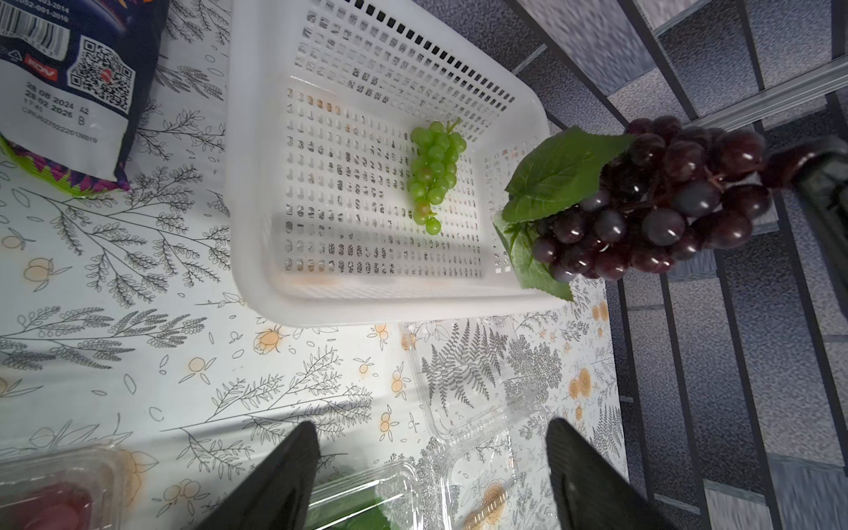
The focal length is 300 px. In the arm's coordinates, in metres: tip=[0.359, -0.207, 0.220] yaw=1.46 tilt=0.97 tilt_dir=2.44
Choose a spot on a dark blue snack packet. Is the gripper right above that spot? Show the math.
Dark blue snack packet: at (77, 48)
Spot straight below the gripper: (275, 385)
Gap right in the picture ≈ -0.143 m
Gap up in the picture ≈ 0.190 m
Picture right, in the arm's axes = (cos(yaw), sin(yaw)) = (cos(1.46), sin(1.46)) = (0.111, 0.994)
Picture up, in the arm's axes = (-sin(yaw), cos(yaw)) = (-0.994, 0.111)
Move = gap right * picture right + gap up * picture up = -0.143 * (0.111, 0.994) + 0.190 * (-0.994, 0.111) = (-0.205, -0.121) m
Goal = tip + move = (0.359, -0.207) + (-0.205, -0.121) = (0.154, -0.328) m
Distance to move = sqrt((-0.205)^2 + (-0.121)^2) = 0.238 m
Lined up (within 0.02 m)? 0.238 >= 0.02, so no
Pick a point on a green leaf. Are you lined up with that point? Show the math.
Green leaf: at (554, 177)
Spot straight below the gripper: (275, 385)
Gap right in the picture ≈ 0.095 m
Gap up in the picture ≈ 0.119 m
Picture right, in the arm's axes = (cos(yaw), sin(yaw)) = (cos(1.46), sin(1.46)) = (0.111, 0.994)
Picture up, in the arm's axes = (-sin(yaw), cos(yaw)) = (-0.994, 0.111)
Move = gap right * picture right + gap up * picture up = 0.095 * (0.111, 0.994) + 0.119 * (-0.994, 0.111) = (-0.108, 0.108) m
Goal = tip + move = (0.359, -0.207) + (-0.108, 0.108) = (0.251, -0.099) m
Distance to move = sqrt((-0.108)^2 + 0.108^2) = 0.153 m
Lined up (within 0.02 m)? 0.153 >= 0.02, so no
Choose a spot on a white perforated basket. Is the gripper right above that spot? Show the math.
White perforated basket: at (346, 72)
Spot straight below the gripper: (275, 385)
Gap right in the picture ≈ 0.017 m
Gap up in the picture ≈ 0.267 m
Picture right, in the arm's axes = (cos(yaw), sin(yaw)) = (cos(1.46), sin(1.46)) = (0.111, 0.994)
Picture up, in the arm's axes = (-sin(yaw), cos(yaw)) = (-0.994, 0.111)
Move = gap right * picture right + gap up * picture up = 0.017 * (0.111, 0.994) + 0.267 * (-0.994, 0.111) = (-0.264, 0.047) m
Goal = tip + move = (0.359, -0.207) + (-0.264, 0.047) = (0.095, -0.160) m
Distance to move = sqrt((-0.264)^2 + 0.047^2) = 0.268 m
Lined up (within 0.02 m)? 0.268 >= 0.02, so no
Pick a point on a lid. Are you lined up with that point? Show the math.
Lid: at (369, 501)
Spot straight below the gripper: (275, 385)
Gap right in the picture ≈ 0.069 m
Gap up in the picture ≈ -0.081 m
Picture right, in the arm's axes = (cos(yaw), sin(yaw)) = (cos(1.46), sin(1.46)) = (0.111, 0.994)
Picture up, in the arm's axes = (-sin(yaw), cos(yaw)) = (-0.994, 0.111)
Move = gap right * picture right + gap up * picture up = 0.069 * (0.111, 0.994) + (-0.081) * (-0.994, 0.111) = (0.088, 0.060) m
Goal = tip + move = (0.359, -0.207) + (0.088, 0.060) = (0.447, -0.147) m
Distance to move = sqrt(0.088^2 + 0.060^2) = 0.107 m
Lined up (within 0.02 m)? 0.107 >= 0.02, so no
